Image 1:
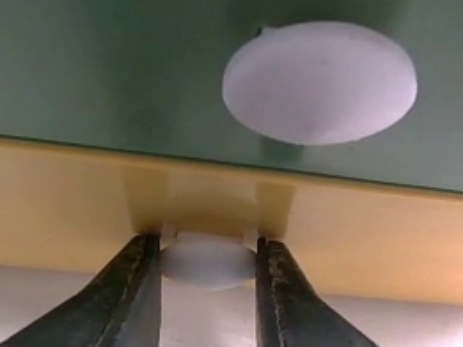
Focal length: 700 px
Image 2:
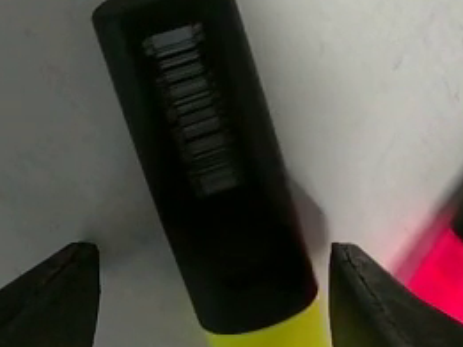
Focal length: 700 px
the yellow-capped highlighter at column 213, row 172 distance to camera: 0.130 m.
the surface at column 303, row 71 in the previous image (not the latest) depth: 0.076 m.
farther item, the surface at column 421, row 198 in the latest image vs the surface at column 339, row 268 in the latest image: The surface at column 421, row 198 in the latest image.
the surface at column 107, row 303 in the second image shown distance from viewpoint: 0.158 m.
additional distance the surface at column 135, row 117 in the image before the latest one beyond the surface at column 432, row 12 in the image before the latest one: 0.025 m.
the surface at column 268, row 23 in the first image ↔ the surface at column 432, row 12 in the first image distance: 0.018 m.
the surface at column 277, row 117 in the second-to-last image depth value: 0.082 m.
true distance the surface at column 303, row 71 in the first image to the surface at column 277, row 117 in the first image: 0.008 m.
